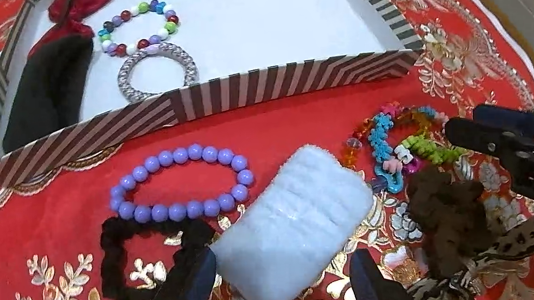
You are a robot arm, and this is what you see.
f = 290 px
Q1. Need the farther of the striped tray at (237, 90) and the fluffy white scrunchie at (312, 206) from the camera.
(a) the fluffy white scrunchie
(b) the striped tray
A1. b

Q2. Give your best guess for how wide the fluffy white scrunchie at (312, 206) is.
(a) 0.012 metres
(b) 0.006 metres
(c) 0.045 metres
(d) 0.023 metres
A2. c

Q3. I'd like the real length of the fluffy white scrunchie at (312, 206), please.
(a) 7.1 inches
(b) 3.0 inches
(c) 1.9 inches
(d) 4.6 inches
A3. b

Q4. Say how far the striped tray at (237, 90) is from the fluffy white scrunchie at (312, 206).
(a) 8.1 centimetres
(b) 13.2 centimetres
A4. a

